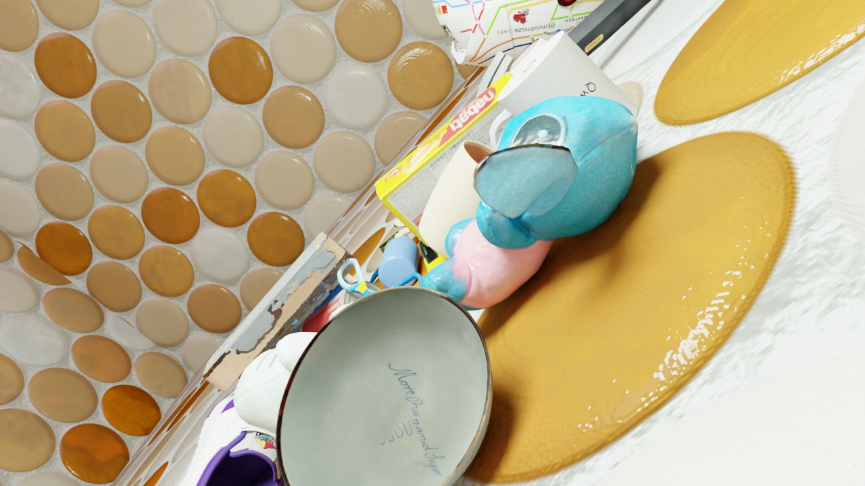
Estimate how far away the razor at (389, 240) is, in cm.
100.7
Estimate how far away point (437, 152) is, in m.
0.686
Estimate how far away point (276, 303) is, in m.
0.734
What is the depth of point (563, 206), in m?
0.399
